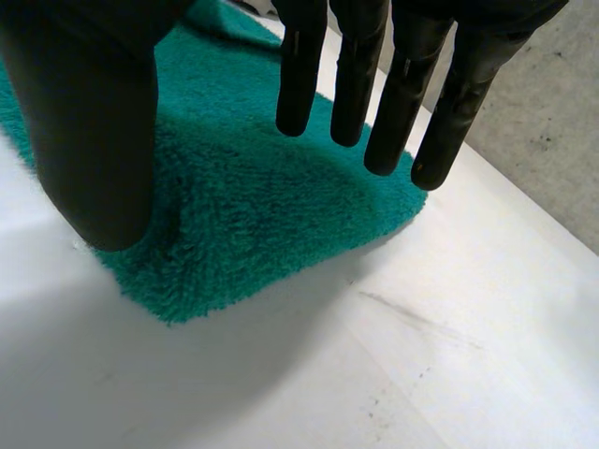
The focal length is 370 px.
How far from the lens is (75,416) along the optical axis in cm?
8.8

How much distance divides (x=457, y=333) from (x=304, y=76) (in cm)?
15.1

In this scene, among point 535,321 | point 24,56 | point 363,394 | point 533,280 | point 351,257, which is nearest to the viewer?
point 24,56

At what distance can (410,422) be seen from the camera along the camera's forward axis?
0.138m

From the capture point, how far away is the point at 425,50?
0.387ft

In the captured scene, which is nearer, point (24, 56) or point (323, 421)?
point (24, 56)

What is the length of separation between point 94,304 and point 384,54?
0.678 metres

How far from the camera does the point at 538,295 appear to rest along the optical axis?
0.955 feet

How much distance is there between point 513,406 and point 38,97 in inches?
8.57

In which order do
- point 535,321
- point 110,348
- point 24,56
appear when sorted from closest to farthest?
point 24,56 → point 110,348 → point 535,321

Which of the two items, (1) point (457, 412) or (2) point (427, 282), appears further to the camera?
(2) point (427, 282)

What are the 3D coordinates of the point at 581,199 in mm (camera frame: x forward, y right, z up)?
(534, 418, 32)

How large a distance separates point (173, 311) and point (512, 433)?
0.157 meters

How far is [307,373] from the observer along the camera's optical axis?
0.426ft

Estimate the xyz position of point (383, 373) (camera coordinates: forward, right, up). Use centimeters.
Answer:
(14.8, 3.5, -6.1)

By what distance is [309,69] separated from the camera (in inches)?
5.94

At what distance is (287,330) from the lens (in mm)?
138

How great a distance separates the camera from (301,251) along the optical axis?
0.167 metres

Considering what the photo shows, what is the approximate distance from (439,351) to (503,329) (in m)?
0.073

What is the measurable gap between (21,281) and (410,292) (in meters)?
0.170

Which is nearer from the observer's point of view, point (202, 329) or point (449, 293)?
point (202, 329)

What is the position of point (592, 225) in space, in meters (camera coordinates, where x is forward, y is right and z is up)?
(0.533, 0.433, -0.006)

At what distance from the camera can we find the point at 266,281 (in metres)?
0.147
